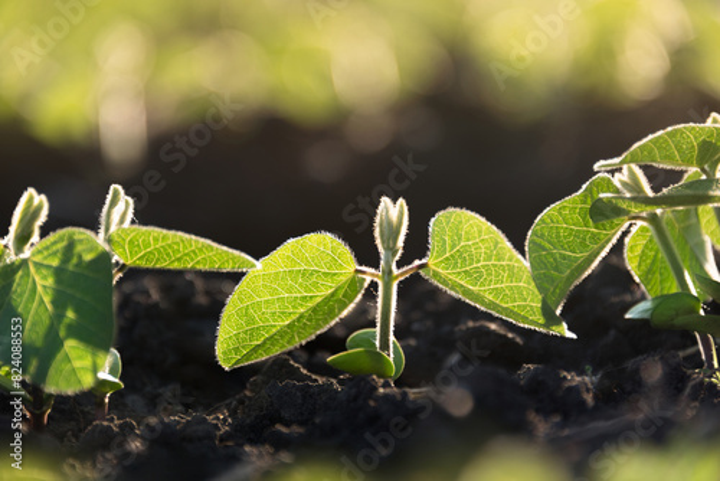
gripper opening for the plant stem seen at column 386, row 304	0.004 meters.
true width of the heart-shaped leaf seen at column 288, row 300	0.024 meters.
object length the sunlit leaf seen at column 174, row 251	0.036 meters.
